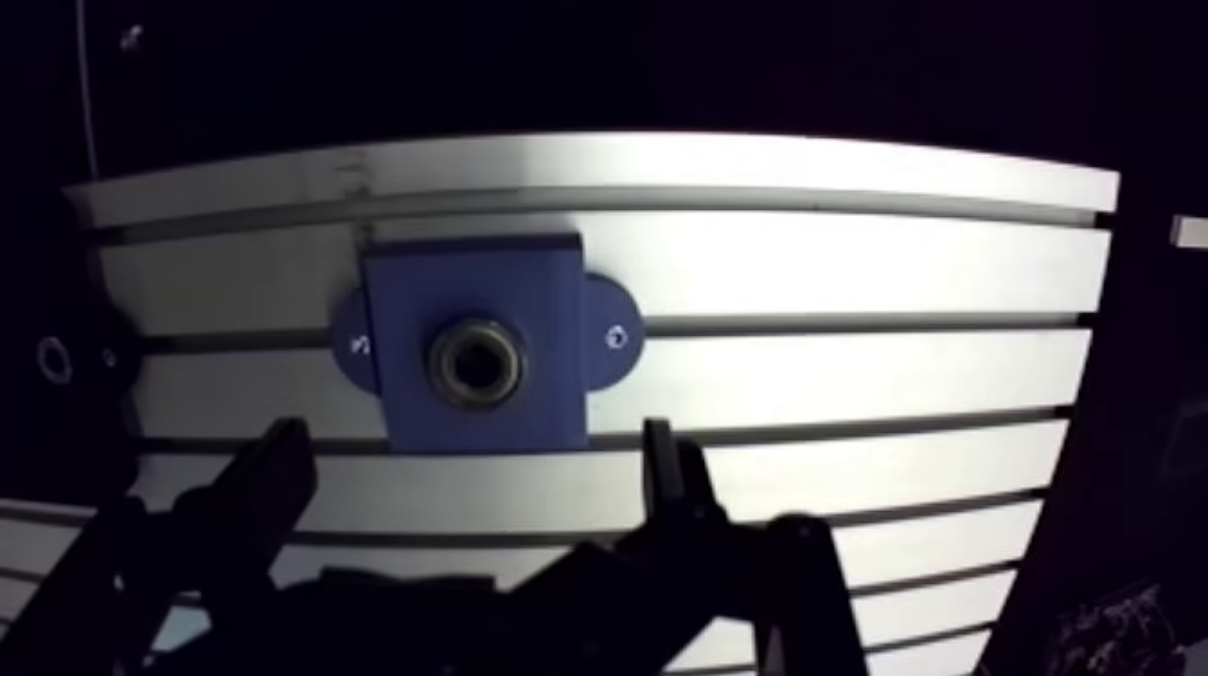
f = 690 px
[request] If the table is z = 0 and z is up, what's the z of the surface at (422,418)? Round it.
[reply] The surface at (422,418) is 3 cm above the table.
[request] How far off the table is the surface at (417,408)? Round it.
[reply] The surface at (417,408) is 3 cm above the table.
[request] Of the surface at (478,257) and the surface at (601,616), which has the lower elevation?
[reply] Of the surface at (478,257) and the surface at (601,616), the surface at (478,257) is lower.
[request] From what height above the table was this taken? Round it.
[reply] The lens's height over the table is 25 cm.
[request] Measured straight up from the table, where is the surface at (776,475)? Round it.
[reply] Measured up from the table, the surface at (776,475) is at 0 cm.
